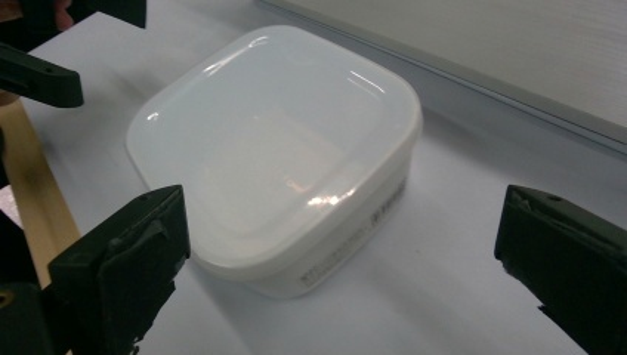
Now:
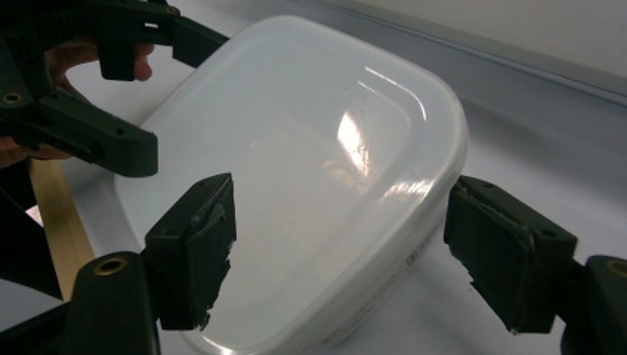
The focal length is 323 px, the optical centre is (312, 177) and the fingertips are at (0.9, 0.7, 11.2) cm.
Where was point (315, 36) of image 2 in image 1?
[307, 40]
